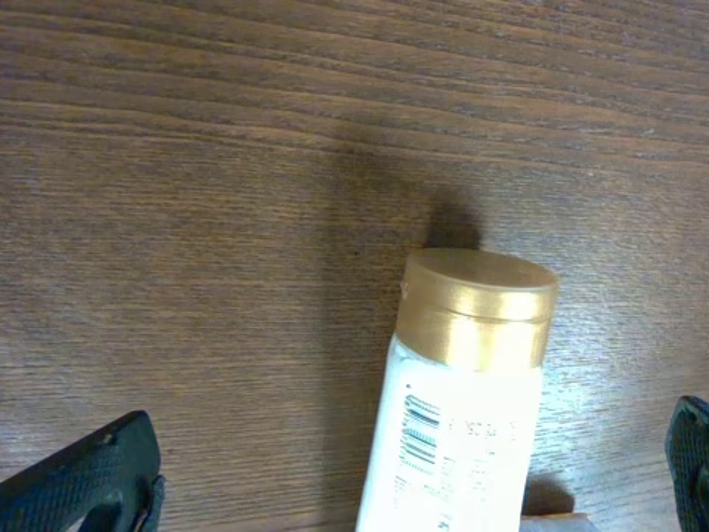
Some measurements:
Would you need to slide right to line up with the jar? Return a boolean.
true
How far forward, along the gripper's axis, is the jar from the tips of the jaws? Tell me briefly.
Approx. 3.8 cm.
